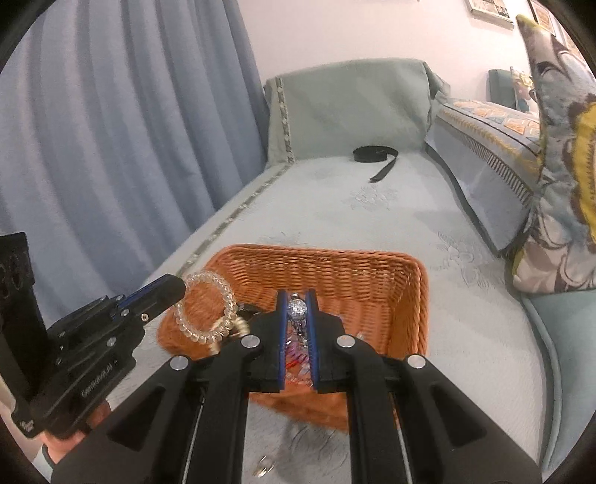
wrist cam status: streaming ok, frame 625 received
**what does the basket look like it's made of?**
woven wicker

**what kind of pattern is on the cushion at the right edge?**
large floral print

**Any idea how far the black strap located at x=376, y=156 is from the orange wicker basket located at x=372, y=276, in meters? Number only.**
0.688

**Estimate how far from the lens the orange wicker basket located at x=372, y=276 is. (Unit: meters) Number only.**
0.262

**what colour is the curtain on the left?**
grey-blue

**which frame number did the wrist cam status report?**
frame 625

